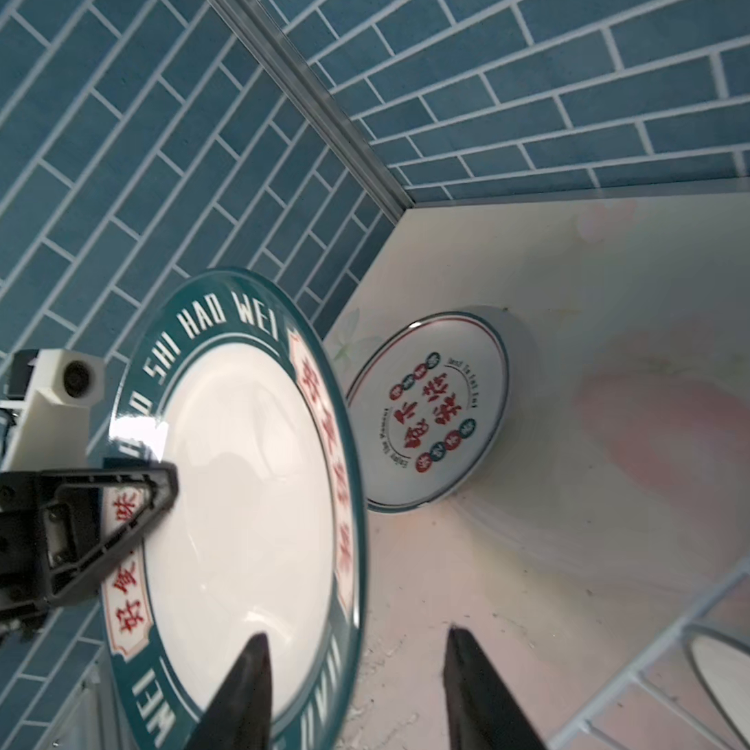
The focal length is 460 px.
### how far do the fingers have to go forward to get to the small plate located at (430, 391)
Roughly is fine.
359 mm.

### which way to nudge the arm for the dish rack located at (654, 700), left or right
Right.

### Going 50 mm along the direction the fingers point: short of the dish rack still?
Yes.

### Should the TCP slide left or right to align with the small plate located at (430, 391)?
Right.

